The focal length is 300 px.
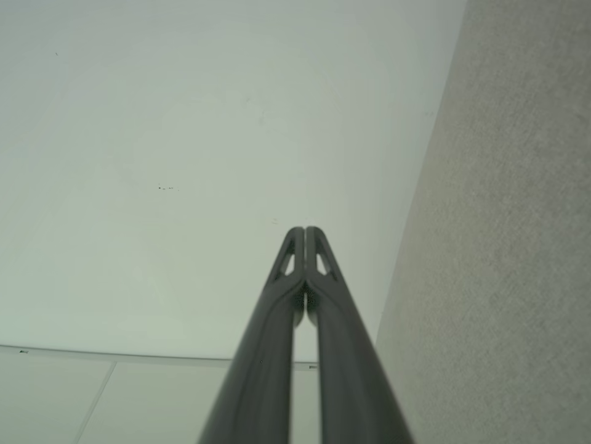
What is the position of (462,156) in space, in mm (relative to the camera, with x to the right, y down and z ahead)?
(146, -58, 257)

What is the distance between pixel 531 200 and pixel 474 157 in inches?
2.87

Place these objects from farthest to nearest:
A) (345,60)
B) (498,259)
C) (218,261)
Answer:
(218,261) → (345,60) → (498,259)

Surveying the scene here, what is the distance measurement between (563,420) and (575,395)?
0.062 ft

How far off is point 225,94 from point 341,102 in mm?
219

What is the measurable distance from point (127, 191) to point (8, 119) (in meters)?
0.251

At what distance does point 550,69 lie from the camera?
6.28 inches

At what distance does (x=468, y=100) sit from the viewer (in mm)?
247

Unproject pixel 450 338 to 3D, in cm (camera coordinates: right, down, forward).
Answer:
(14.5, 10.8, 27.6)

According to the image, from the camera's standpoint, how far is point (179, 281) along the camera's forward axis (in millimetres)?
876

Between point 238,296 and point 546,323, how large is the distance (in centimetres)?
82.4

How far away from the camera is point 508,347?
195mm

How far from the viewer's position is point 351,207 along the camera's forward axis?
70.1 centimetres

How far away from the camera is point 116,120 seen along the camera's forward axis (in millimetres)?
604

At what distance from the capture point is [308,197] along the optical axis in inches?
27.13

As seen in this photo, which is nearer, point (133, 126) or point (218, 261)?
point (133, 126)

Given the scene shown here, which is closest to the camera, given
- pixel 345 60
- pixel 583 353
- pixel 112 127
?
pixel 583 353

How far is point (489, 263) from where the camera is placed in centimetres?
21.6

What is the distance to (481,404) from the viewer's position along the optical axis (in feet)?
0.739

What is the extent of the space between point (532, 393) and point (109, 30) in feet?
2.347

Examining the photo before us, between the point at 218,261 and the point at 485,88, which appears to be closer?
the point at 485,88

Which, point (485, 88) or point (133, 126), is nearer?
point (485, 88)

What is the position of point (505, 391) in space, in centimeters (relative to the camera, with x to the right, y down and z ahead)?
(14.4, 11.6, 19.8)
